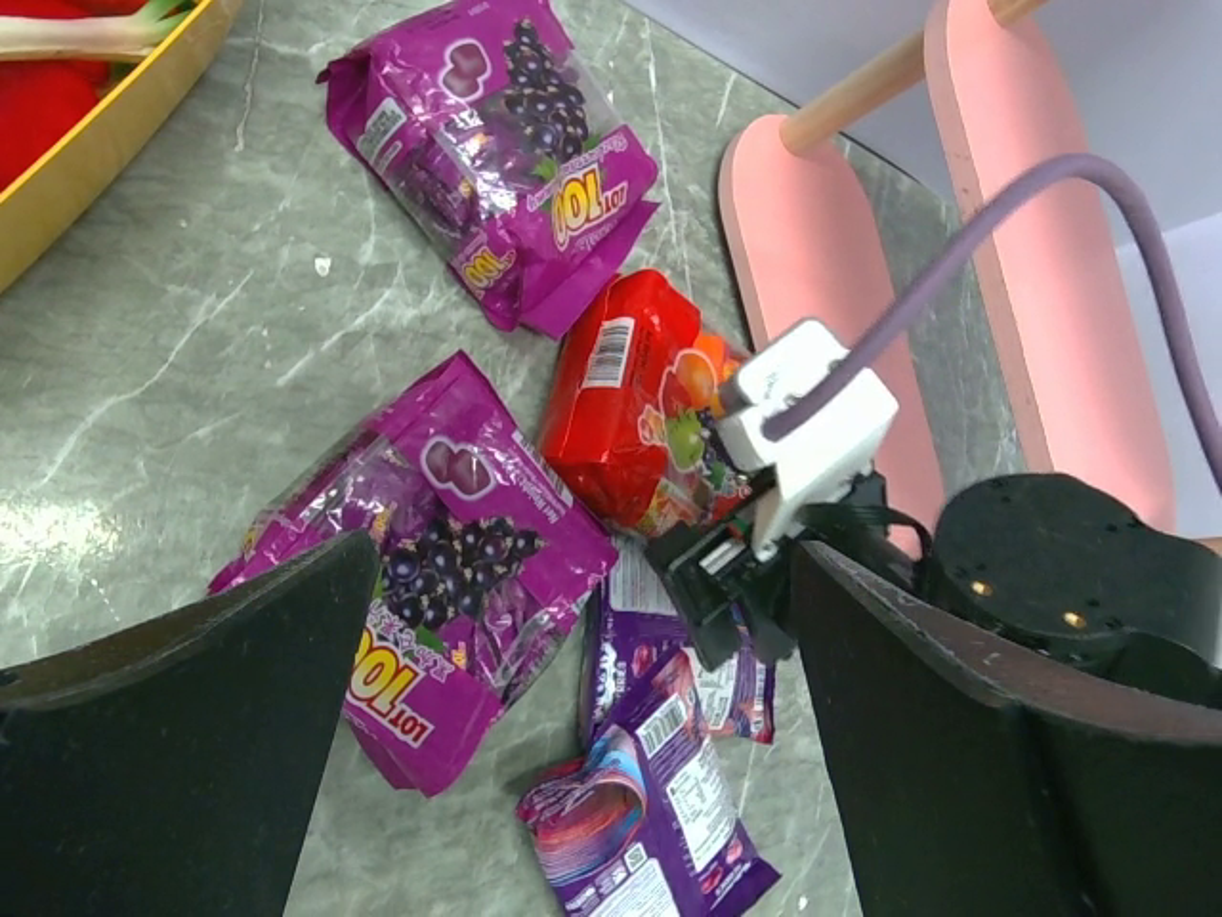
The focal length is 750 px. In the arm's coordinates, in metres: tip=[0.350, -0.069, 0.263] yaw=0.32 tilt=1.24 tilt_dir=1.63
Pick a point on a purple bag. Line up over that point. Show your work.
Purple bag: at (468, 106)
Going straight down, the gripper lands at: (277, 613)
Gap right in the picture ≈ 0.041 m
Gap up in the picture ≈ 0.245 m
Picture right, in the arm's axes = (cos(yaw), sin(yaw)) = (cos(0.32), sin(0.32)) = (0.949, 0.315)
Picture up, in the arm's axes = (-sin(yaw), cos(yaw)) = (-0.315, 0.949)
Move = gap right × picture right + gap up × picture up = 0.041 × (0.949, 0.315) + 0.245 × (-0.315, 0.949) = (-0.038, 0.245) m
New position = tip + move = (0.350, -0.069) + (-0.038, 0.245) = (0.312, 0.176) m
Distance to move = √((-0.038)² + 0.245²) = 0.248 m
Lined up before the move (within 0.02 m)? 0.248 ≥ 0.02, so no
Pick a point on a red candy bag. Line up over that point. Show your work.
Red candy bag: at (634, 409)
Going straight down, the gripper lands at: (277, 613)
Gap right in the picture ≈ 0.152 m
Gap up in the picture ≈ 0.112 m
Picture right, in the arm's axes = (cos(yaw), sin(yaw)) = (cos(0.32), sin(0.32)) = (0.949, 0.315)
Picture up, in the arm's axes = (-sin(yaw), cos(yaw)) = (-0.315, 0.949)
Move = gap right × picture right + gap up × picture up = 0.152 × (0.949, 0.315) + 0.112 × (-0.315, 0.949) = (0.109, 0.154) m
New position = tip + move = (0.350, -0.069) + (0.109, 0.154) = (0.459, 0.085) m
Distance to move = √(0.109² + 0.154²) = 0.189 m
Lined up before the move (within 0.02 m)? 0.189 ≥ 0.02, so no
